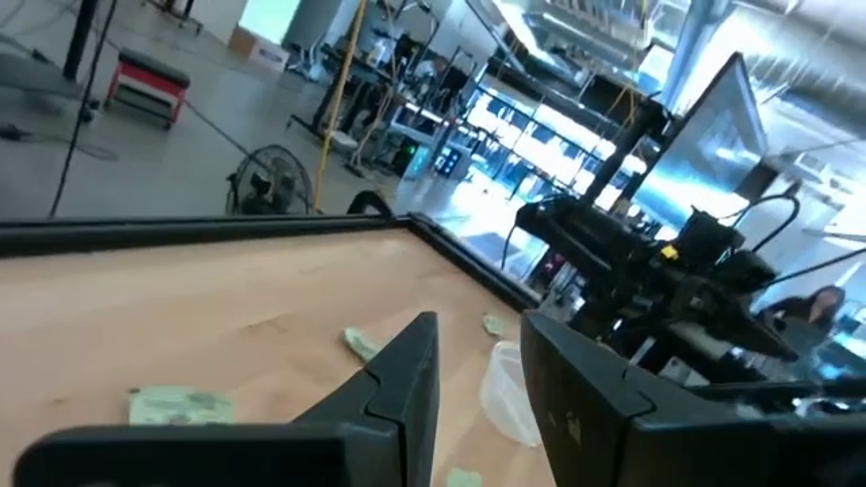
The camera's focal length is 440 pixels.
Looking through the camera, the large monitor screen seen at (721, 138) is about 120.5 centimetres away.
